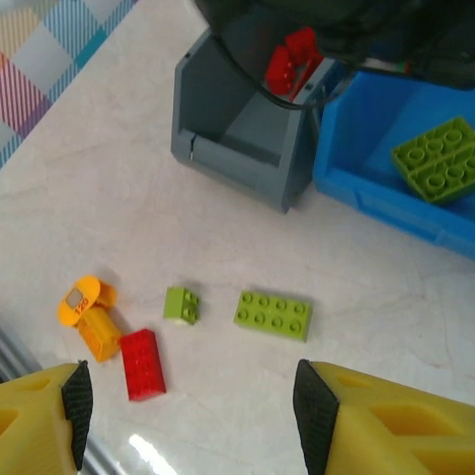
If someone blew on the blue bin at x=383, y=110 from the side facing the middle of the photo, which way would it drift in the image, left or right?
Right

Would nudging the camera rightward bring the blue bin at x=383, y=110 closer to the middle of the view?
Yes

